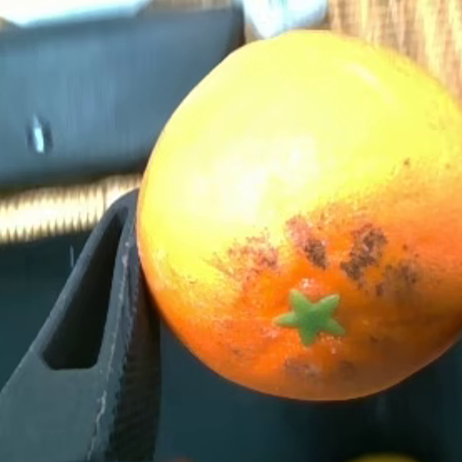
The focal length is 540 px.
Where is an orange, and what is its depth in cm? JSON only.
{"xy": [321, 214], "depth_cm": 7.7}
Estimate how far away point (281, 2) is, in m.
0.24
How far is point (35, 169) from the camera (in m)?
0.22
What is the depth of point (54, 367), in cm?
8.1
